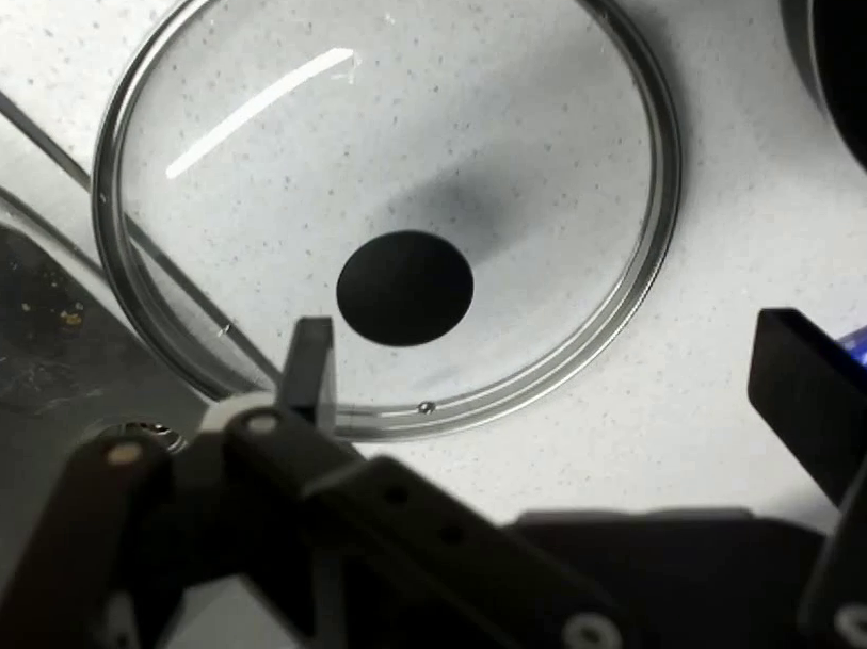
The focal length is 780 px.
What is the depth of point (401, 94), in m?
0.35
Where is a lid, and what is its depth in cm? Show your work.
Location: (387, 160)
Edges: (115, 93), (661, 256)
Apparent size = √((661 - 115)² + (256 - 93)²) = 570 px
Real size ≈ 27.4 cm
Distance = focal length · real size / apparent size = 780 · 27.4 / 570 = 37.5 cm
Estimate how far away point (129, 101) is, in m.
0.34
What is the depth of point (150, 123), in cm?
35.0
